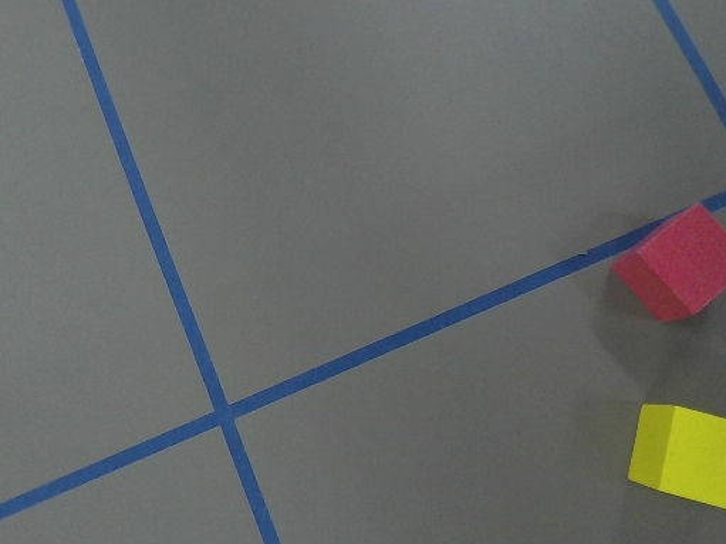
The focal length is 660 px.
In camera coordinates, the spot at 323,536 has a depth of 43.2 centimeters.
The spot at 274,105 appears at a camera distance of 48.0 centimeters.
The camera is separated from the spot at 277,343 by 45.2 centimeters.
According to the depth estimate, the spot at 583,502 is 43.3 centimeters from the camera.
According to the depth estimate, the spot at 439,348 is 45.0 centimeters from the camera.
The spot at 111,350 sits 45.4 centimeters from the camera.
